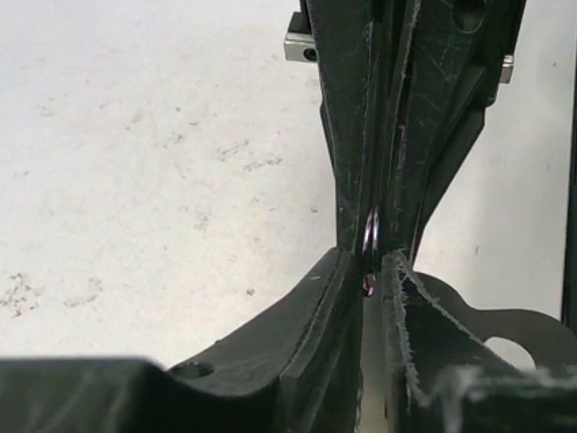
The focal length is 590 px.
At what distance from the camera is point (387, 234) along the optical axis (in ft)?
0.502

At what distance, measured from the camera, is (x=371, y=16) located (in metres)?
0.141

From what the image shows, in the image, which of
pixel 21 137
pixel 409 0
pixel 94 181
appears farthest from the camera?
pixel 21 137

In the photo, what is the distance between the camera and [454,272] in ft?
1.215

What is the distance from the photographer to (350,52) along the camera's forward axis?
0.145 metres

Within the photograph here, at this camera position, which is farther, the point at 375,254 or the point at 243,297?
the point at 243,297

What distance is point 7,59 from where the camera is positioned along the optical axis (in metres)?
0.649

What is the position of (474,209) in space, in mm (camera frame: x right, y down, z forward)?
(132, -5, 402)

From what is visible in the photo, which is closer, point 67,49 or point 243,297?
point 243,297

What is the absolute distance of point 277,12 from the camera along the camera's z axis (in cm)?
63.1

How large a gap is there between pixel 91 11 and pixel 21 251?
353mm

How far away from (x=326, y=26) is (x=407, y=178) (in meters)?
0.043

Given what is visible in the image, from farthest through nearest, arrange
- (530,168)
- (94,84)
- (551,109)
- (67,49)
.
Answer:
(67,49) > (94,84) > (551,109) > (530,168)

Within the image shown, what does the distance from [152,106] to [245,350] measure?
493 mm

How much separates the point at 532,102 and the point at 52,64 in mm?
472

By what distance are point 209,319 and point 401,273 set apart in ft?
0.916

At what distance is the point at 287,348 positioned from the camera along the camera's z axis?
8.5cm

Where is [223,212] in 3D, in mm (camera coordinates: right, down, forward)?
(-45, -3, 444)

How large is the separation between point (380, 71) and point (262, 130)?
0.359m

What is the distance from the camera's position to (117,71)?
1.969 feet

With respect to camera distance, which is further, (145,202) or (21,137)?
(21,137)

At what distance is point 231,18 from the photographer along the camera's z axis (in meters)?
0.636

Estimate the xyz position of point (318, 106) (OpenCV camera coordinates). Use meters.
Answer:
(0.027, -0.095, 0.510)
